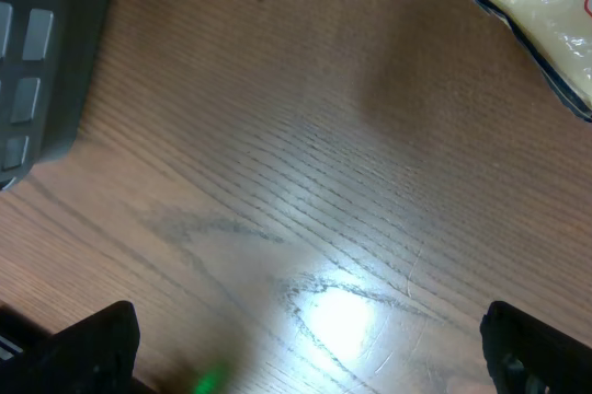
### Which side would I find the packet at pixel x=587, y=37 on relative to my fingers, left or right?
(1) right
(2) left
(1)

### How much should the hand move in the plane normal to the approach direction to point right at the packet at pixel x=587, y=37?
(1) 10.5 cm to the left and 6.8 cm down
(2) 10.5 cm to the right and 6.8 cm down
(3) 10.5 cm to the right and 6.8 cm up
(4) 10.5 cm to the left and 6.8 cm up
(3)

